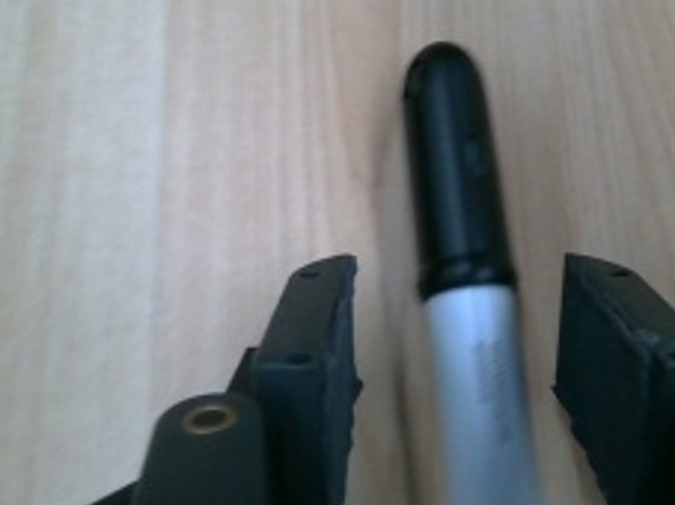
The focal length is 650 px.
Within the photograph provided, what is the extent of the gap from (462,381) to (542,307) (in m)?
0.022

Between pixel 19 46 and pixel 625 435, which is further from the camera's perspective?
pixel 19 46

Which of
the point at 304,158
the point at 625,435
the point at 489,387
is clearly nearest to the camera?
the point at 625,435

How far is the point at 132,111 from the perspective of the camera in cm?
12.8

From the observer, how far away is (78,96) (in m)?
0.129

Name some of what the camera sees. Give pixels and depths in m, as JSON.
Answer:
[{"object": "black-capped marker", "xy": [465, 295], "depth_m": 0.106}]

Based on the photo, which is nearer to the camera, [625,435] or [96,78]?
[625,435]

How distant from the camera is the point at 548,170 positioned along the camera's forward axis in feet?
0.399

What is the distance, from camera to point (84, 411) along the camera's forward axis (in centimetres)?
11.1

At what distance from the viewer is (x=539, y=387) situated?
108 millimetres

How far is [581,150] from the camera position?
0.123m

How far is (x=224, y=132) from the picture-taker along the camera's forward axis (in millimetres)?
126

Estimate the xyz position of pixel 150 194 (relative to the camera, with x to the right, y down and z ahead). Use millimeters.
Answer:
(-34, -11, 122)

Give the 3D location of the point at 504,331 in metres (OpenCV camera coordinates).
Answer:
(0.026, 0.012, 0.098)

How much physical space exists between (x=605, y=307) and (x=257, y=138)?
0.241ft

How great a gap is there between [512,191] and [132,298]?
0.072 meters

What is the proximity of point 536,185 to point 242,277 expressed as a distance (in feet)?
0.189

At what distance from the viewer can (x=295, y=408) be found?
2.79 inches
